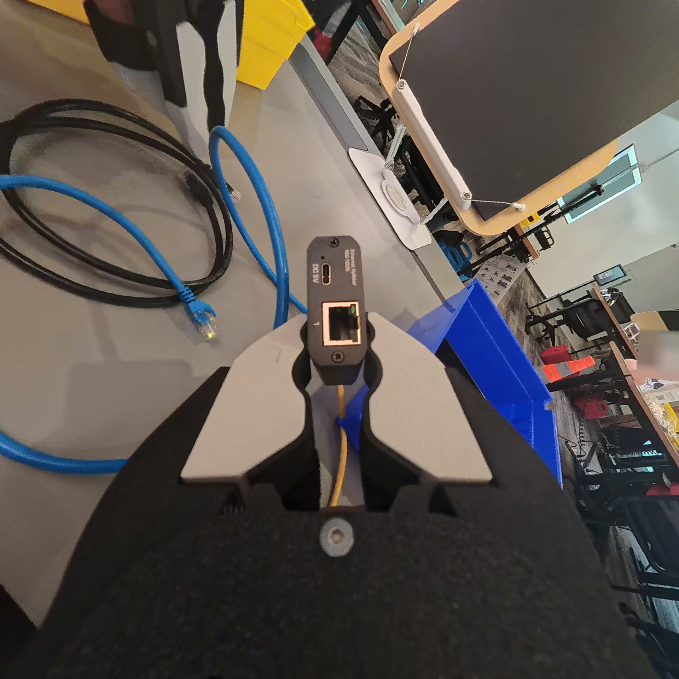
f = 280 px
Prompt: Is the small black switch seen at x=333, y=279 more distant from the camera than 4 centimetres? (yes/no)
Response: yes

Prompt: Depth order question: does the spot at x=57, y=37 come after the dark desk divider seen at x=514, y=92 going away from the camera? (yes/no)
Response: no

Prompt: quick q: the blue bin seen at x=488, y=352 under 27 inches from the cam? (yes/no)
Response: yes

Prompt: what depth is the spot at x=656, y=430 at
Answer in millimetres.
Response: 1970

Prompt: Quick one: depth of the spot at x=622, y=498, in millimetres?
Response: 2037

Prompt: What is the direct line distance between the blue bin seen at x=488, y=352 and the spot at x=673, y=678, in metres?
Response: 1.767

